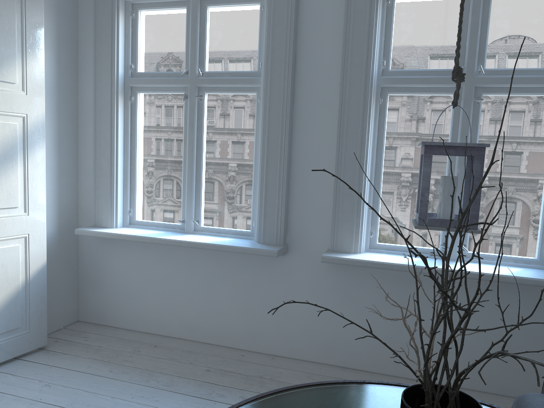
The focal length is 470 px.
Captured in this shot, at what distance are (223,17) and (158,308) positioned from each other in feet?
6.71

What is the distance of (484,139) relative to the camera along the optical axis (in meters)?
2.69

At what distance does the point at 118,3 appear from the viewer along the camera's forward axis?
3.18m

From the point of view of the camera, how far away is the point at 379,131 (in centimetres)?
284

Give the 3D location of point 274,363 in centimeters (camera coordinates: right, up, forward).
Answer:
(2, -96, 300)

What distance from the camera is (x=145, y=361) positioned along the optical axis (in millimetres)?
2942

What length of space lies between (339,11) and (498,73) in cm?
97

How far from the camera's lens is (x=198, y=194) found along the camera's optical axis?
324 centimetres

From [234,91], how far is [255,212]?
80 cm

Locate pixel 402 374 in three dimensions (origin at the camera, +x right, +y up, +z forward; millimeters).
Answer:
(803, -991, 2887)

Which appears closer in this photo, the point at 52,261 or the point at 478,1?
the point at 478,1

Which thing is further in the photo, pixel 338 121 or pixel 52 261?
pixel 52 261

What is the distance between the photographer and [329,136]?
288 cm

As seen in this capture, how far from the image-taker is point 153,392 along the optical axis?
8.43 feet

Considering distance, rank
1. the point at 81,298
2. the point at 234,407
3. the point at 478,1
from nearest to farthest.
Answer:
the point at 234,407 < the point at 478,1 < the point at 81,298

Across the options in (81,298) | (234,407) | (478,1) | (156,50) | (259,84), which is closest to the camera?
(234,407)

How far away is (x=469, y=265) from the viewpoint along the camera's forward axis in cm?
265

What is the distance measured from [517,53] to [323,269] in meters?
1.65

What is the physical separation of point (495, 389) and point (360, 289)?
3.09 feet

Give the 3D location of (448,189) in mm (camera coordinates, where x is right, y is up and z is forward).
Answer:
(637, 84, 1699)

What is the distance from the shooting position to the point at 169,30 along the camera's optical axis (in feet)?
10.5

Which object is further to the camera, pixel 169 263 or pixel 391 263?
pixel 169 263

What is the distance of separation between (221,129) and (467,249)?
1.72 meters
